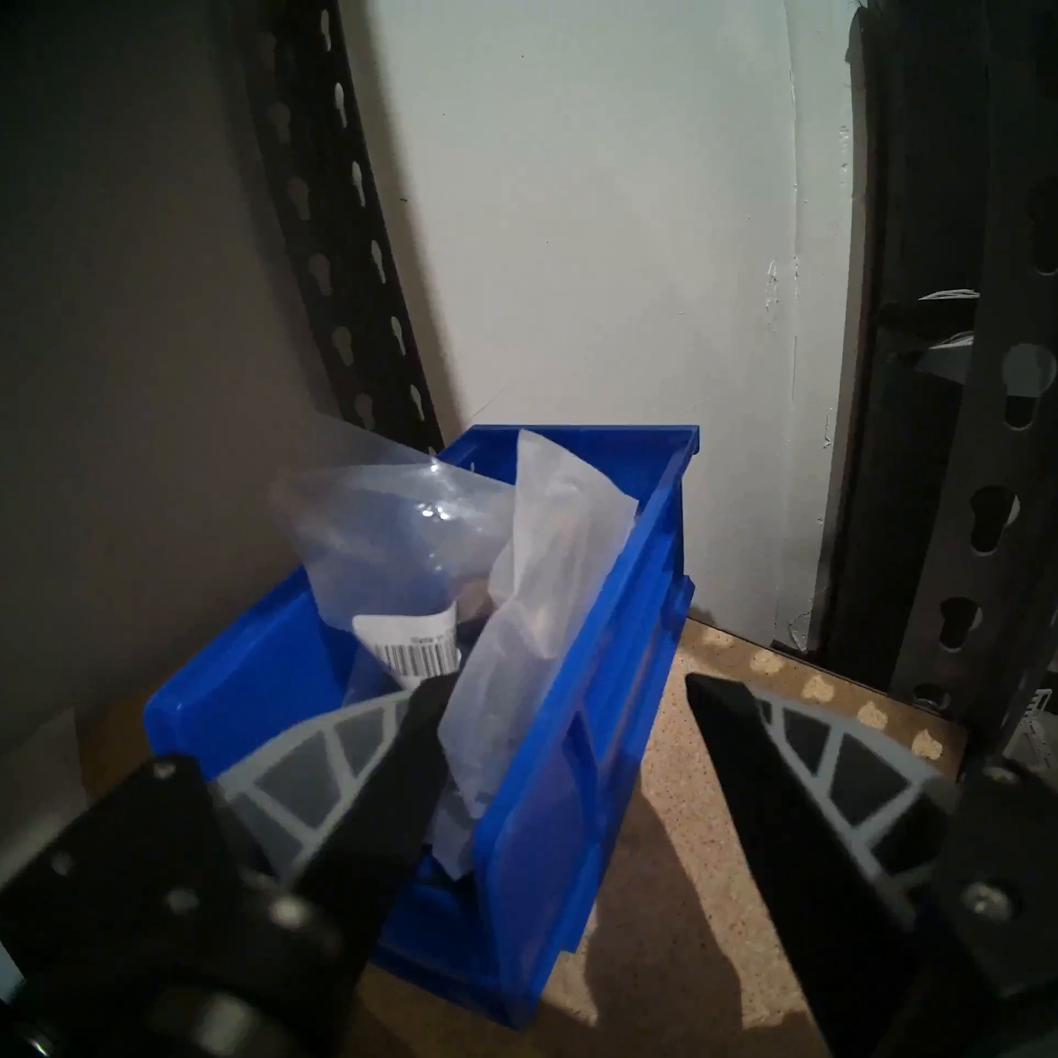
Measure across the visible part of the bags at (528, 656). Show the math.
True size ≈ 9.4 cm
Edge pixels: (471, 870), (582, 459)
Apparent size = √((582 - 471)² + (870 - 459)²) = 426 px
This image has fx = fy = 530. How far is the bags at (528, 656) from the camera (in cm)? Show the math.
Depth = focal length · true size / apparent size = 530 · 9.4 / 426 = 11.7 cm
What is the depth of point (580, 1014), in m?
0.114
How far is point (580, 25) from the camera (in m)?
0.339
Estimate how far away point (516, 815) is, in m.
0.092
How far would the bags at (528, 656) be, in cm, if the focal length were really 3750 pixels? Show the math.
Depth = focal length · true size / apparent size = 3750 · 9.4 / 426 = 82.7 cm
